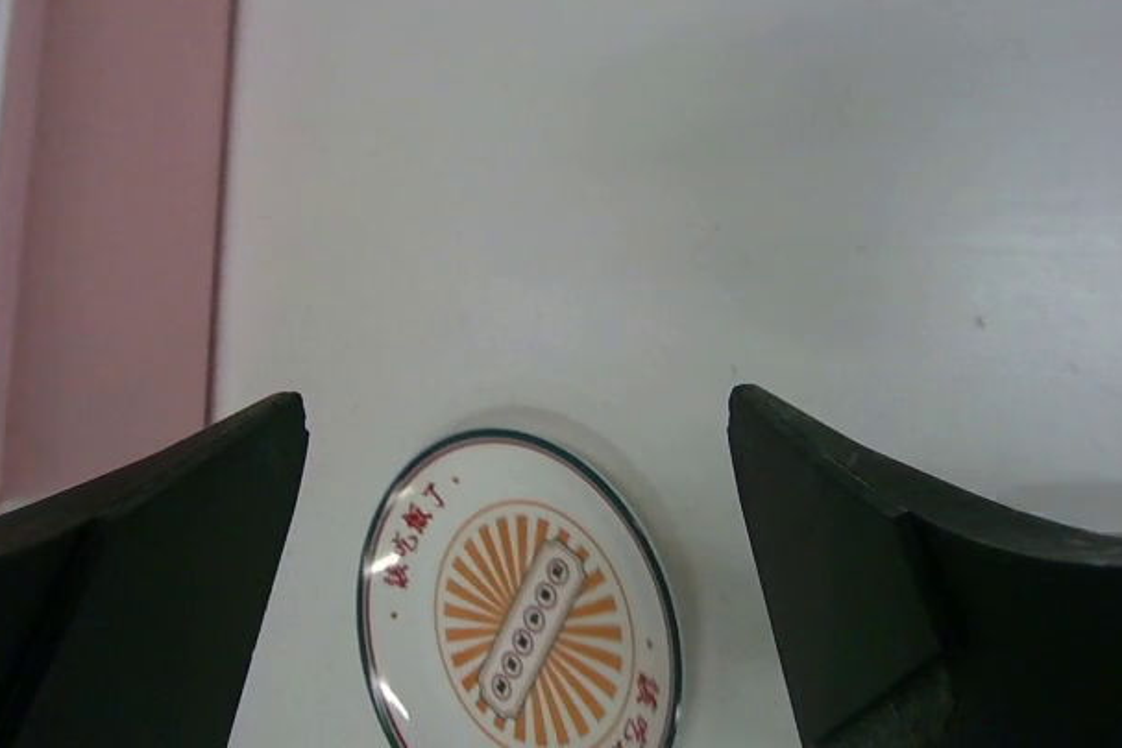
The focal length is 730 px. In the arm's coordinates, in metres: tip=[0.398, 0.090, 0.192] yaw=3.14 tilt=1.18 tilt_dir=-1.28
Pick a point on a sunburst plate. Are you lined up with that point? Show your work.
Sunburst plate: pixel (520, 601)
Going straight down, the gripper lands at: (770, 432)
Error right in the picture ≈ -0.120 m
Error up in the picture ≈ -0.071 m
Picture right, in the arm's axes = (cos(yaw), sin(yaw)) = (cos(3.14), sin(3.14)) = (-1.000, 0.002)
Picture up, in the arm's axes = (-sin(yaw), cos(yaw)) = (-0.002, -1.000)
Move = error right × picture right + error up × picture up = -0.120 × (-1.000, 0.002) + (-0.071) × (-0.002, -1.000) = (0.120, 0.071) m
Goal = tip + move = (0.398, 0.090) + (0.120, 0.071) = (0.518, 0.161) m
Length of the move = √(0.120² + 0.071²) = 0.139 m
Lined up (within 0.02 m)? 0.139 ≥ 0.02, so no
